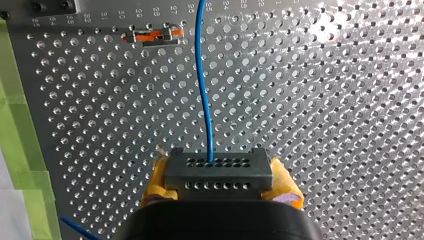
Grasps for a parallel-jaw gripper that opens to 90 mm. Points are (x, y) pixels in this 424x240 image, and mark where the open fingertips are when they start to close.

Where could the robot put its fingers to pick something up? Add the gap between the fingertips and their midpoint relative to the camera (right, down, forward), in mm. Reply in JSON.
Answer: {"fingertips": [[156, 13], [161, 54]], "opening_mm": 29, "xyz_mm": [-41, -70, 226]}

